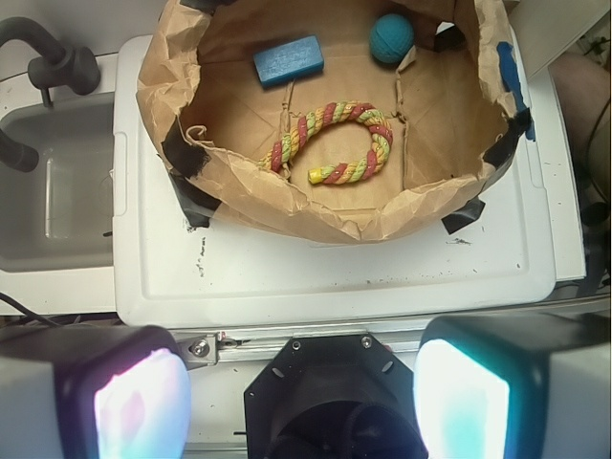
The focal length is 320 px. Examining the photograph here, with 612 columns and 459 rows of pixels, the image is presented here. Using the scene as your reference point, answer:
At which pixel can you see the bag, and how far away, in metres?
(288, 206), 0.165 metres

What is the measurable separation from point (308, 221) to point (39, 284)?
290mm

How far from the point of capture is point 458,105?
28.1 cm

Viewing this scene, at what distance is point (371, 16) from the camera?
0.277 meters

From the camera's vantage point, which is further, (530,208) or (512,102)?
(530,208)

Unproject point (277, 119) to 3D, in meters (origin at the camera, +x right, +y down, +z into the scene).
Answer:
(-0.012, -0.105, 0.286)

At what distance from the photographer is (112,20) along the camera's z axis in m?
0.281

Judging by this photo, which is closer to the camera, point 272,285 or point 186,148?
point 186,148

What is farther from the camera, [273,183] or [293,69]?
[293,69]

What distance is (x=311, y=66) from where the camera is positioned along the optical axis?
277mm

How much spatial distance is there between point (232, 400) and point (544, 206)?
33.3 cm

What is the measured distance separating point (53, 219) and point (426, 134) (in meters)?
0.379

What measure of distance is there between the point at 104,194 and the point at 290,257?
20.0 cm

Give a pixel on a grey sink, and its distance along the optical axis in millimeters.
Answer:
[49,200], 316 millimeters

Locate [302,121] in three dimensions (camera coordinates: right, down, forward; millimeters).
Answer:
(10, -95, 265)

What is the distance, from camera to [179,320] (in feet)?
0.906

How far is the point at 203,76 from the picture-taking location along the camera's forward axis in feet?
0.964

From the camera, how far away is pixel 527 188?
27.9 centimetres

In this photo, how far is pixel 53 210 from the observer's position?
1.032 ft

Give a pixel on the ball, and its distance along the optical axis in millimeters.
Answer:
(391,38), 260 millimeters
